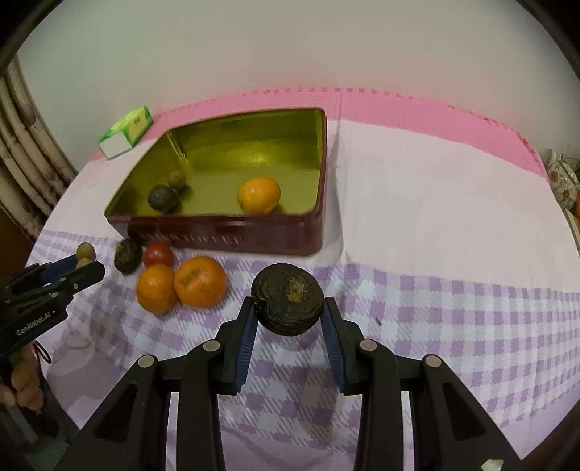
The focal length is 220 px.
[request] Estimate the true distance between the orange at 200,278 and the dark wrinkled fruit at 127,252. I need it in centimeters. Number only.
[reply] 11.3
[request] Measure how far the red fruit at 158,252 and the dark round fruit at 289,298 are from each other. I need it in centimeters. Number only.
[reply] 13.8
[request] When you look at this photo, can you tell me which of the two, the dark round fruit at 289,298 or the dark wrinkled fruit at 127,252, is positioned farther away from the camera that took it?
[reply] dark wrinkled fruit
[request] Pick the farther one: the red fruit at 158,252 or the orange at 200,278.
[reply] red fruit
[request] How much is the width of the dark round fruit at 289,298? I need it in centimeters. Number only.
[reply] 3.9
